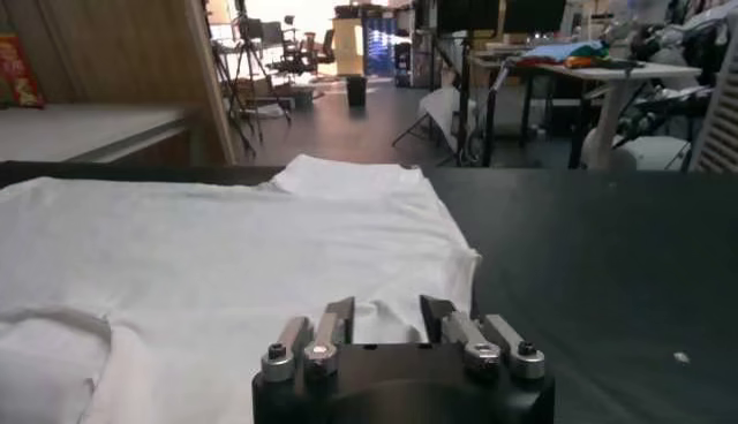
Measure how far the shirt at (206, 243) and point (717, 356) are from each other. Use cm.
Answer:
41
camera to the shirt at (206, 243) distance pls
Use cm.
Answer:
38
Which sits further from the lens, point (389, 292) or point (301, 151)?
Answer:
point (301, 151)
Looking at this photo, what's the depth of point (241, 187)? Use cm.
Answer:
50
